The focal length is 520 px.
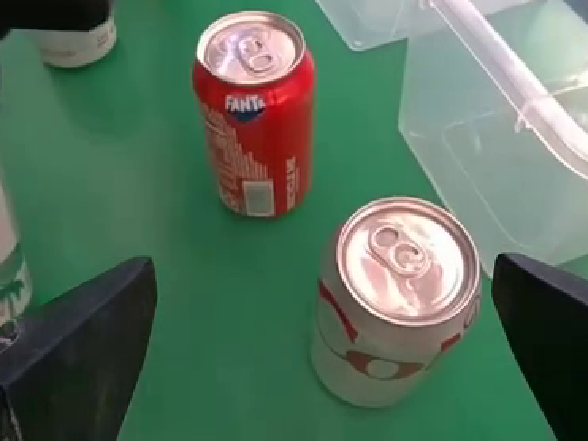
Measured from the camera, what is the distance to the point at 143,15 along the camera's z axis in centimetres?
45.2

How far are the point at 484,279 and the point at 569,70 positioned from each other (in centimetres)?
21.2

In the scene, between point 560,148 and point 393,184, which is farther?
point 393,184

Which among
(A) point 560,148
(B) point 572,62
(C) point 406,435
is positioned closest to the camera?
(A) point 560,148

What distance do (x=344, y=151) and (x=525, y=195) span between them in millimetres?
145

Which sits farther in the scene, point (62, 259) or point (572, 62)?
point (572, 62)

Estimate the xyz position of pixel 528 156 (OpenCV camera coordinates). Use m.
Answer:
(0.111, -0.030, 0.242)

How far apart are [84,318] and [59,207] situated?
0.303 metres

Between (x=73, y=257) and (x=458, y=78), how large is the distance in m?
0.257

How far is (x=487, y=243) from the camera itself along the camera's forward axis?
0.321 m

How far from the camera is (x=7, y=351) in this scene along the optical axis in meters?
0.067

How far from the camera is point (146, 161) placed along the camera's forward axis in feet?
1.215

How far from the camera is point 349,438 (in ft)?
0.924

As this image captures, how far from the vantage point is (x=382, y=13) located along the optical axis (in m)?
0.430

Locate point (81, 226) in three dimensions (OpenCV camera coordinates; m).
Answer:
(-0.142, 0.003, 0.344)

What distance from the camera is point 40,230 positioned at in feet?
1.120

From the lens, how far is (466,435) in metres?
0.282
